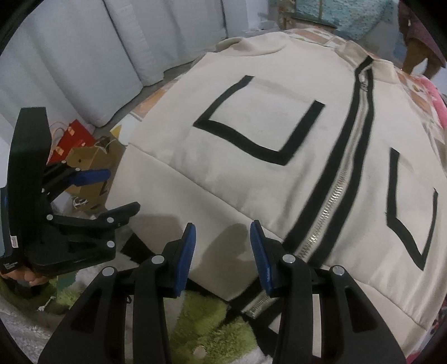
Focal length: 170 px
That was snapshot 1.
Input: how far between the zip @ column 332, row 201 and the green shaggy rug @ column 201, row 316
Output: 167 mm
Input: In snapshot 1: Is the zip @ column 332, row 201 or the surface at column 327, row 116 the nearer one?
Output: the zip @ column 332, row 201
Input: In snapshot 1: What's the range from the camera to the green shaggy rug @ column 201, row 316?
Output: 134 mm
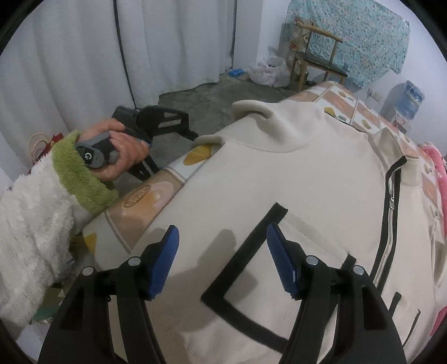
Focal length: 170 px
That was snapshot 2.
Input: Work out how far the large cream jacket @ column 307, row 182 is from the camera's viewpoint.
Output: 190 mm
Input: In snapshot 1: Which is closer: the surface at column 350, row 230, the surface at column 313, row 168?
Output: the surface at column 350, row 230
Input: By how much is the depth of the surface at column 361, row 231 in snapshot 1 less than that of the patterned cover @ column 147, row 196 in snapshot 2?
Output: 76 mm
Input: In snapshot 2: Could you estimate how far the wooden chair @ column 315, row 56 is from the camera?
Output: 1085 mm
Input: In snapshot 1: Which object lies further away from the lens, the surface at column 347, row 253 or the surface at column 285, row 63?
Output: the surface at column 285, row 63
